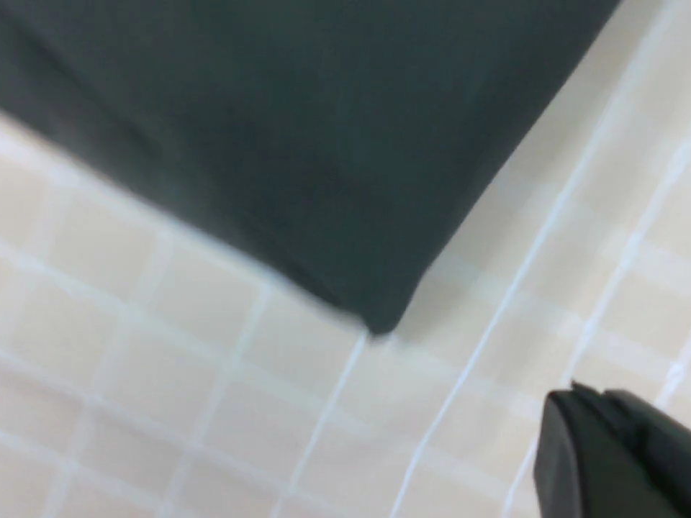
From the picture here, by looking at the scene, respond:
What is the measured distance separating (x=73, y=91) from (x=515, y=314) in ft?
0.682

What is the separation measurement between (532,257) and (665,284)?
0.200 ft

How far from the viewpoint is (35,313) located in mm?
282

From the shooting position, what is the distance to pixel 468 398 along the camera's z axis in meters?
0.293

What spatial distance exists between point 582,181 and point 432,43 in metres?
0.087

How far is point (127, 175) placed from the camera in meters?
0.275

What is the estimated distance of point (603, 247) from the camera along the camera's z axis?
0.284 meters

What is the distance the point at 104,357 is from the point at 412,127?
16.5 centimetres

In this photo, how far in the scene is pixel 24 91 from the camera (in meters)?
0.265

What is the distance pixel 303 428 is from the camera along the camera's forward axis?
0.960 ft

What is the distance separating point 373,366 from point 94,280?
12.6cm

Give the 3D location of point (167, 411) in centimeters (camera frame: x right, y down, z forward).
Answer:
(-7.9, 6.8, 29.0)

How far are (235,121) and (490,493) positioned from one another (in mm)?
199

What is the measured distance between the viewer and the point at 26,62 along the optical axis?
26.0 cm

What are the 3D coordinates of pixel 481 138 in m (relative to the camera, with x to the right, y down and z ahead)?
(0.056, -0.050, 0.269)

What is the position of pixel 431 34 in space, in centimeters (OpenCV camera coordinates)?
(3.3, -8.6, 25.2)

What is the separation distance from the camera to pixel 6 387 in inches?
11.24

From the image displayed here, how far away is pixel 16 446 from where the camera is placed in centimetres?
28.8
